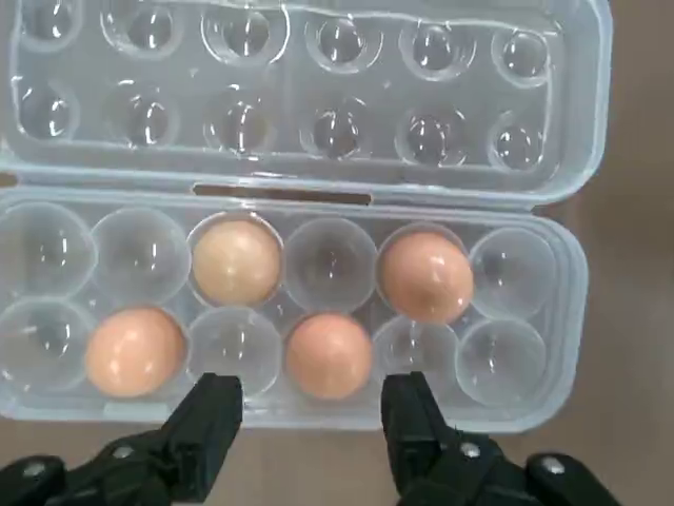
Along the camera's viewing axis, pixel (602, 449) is 0.26 metres out.
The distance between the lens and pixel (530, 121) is 0.21 metres.
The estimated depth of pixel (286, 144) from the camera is 0.20 metres.
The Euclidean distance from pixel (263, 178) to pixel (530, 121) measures 0.14 metres.
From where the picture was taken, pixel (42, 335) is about 0.21 metres away.
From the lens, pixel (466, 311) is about 0.22 metres away.
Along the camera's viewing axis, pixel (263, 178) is 0.19 metres out.
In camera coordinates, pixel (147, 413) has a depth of 0.20 metres.
